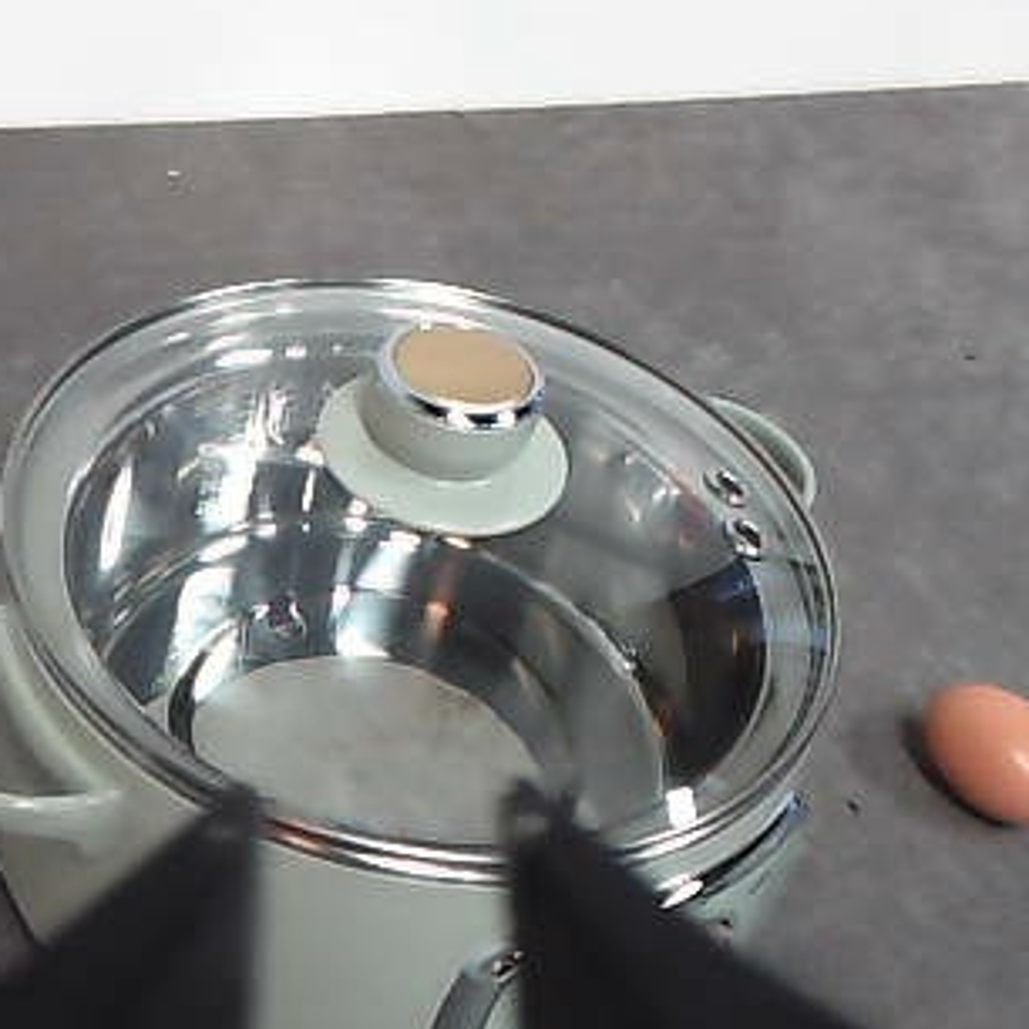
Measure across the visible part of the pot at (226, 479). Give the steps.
Actual span ≈ 22.3 cm
Edge pixels: (2, 505), (772, 890)
Span in the image = √((772 − 2)² + (890 − 505)²) = 861 px
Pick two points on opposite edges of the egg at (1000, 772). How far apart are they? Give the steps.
Actual span ≈ 4.9 cm
Edge pixels: (1000, 687), (1000, 822)
Span in the image = 822 − 687 = 135 px
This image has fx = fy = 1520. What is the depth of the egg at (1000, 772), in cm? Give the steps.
Distance = focal length × actual span / span in the image = 1520 × 4.9 / 135 = 55.2 cm
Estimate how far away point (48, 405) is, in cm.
43.7
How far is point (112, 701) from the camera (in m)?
0.368
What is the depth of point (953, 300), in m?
0.849
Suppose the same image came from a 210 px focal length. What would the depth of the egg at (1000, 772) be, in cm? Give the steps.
Distance = focal length × actual span / span in the image = 210 × 4.9 / 135 = 7.6 cm
